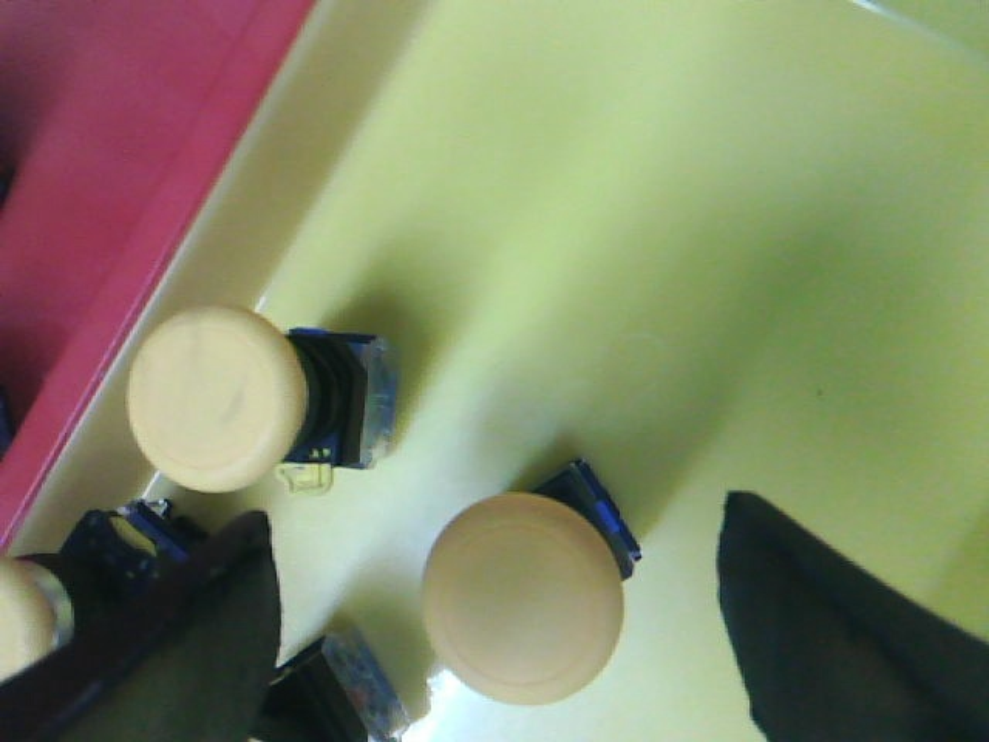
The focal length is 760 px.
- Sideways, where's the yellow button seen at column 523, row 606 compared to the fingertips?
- Just about 0.3 cm to the right.
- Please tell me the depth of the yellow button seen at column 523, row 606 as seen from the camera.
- Depth: 14.2 cm.
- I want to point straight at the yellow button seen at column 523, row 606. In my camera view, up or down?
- Needs to go down.
